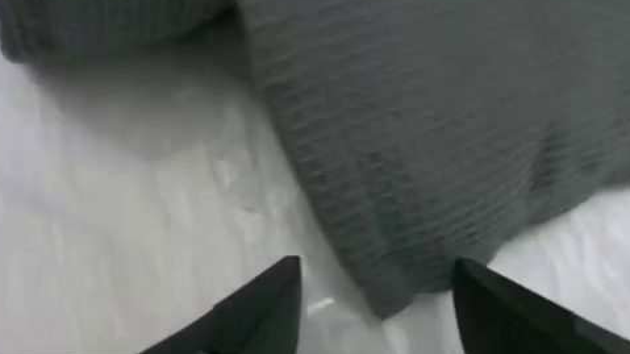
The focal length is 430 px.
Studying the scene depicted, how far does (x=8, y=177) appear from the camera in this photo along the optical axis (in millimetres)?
139

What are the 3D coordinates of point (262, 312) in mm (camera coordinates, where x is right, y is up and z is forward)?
(-9, -23, 72)

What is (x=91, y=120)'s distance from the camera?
0.483 feet

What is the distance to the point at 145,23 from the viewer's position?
0.13m

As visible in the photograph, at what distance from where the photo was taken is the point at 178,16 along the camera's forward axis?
13.0 cm

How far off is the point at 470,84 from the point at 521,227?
0.144 feet

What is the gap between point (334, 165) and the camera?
106mm

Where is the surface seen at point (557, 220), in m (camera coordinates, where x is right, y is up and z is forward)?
(0.077, -0.014, 0.129)

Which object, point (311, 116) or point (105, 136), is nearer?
point (311, 116)

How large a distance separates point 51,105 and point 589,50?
18.0cm

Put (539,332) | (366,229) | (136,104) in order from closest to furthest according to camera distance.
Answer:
(539,332) < (366,229) < (136,104)

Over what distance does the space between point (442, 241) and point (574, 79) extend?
0.07 m

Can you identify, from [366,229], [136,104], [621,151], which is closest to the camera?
[366,229]

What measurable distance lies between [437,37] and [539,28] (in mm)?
41

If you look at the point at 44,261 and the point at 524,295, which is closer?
the point at 524,295

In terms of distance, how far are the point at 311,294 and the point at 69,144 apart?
93 millimetres

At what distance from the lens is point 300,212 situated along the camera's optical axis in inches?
5.21

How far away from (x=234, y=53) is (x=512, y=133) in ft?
0.32

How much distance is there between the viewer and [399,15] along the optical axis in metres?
0.12

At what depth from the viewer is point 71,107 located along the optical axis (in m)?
0.15

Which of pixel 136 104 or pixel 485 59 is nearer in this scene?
pixel 485 59

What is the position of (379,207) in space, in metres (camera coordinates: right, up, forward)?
(0.016, -0.008, 0.105)

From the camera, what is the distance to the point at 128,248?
0.13m
